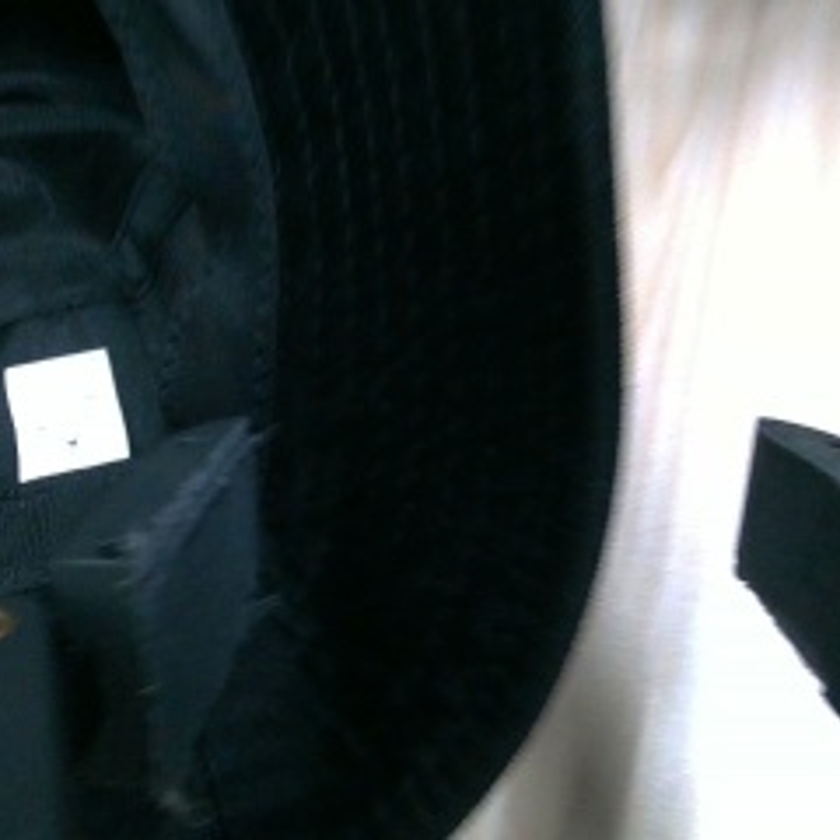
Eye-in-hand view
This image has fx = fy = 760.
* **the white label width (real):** 0.023 m
